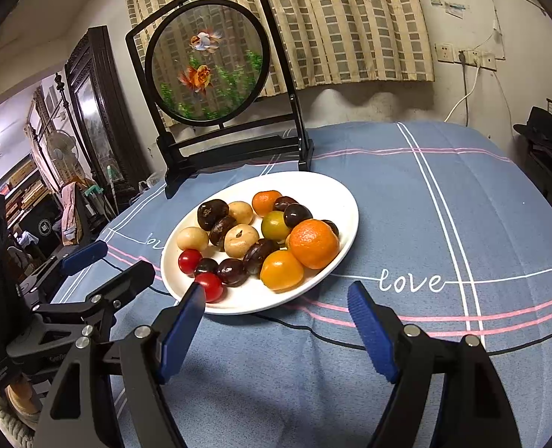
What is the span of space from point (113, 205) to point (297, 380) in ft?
6.576

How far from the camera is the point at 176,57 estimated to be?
368 mm

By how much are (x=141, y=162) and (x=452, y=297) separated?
5.919 ft

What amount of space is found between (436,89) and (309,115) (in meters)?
0.640

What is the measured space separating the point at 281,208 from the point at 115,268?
31.6cm

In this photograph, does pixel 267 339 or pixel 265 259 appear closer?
pixel 267 339

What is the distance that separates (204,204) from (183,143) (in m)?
0.310

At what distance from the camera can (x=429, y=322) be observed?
0.483 feet

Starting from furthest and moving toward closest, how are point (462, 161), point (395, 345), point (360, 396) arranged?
point (462, 161) → point (360, 396) → point (395, 345)

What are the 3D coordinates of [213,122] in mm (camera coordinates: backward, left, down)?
(-461, 138, -225)

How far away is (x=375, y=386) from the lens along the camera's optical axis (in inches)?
4.96

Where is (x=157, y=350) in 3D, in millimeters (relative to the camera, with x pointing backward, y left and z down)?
(-61, 40, 42)

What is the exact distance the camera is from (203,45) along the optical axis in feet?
1.140

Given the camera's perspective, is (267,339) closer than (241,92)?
Yes

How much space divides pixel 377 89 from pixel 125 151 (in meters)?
1.583

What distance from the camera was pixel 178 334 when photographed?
0.237 ft

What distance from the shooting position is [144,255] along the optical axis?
0.323 m

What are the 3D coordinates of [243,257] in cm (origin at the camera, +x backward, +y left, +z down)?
(-25.5, 3.7, 3.8)

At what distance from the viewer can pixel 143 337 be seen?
0.063 m

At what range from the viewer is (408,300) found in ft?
0.566

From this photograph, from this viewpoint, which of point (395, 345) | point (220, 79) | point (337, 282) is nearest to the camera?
point (395, 345)

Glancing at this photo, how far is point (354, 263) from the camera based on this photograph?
0.228 meters

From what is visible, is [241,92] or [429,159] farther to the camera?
[241,92]
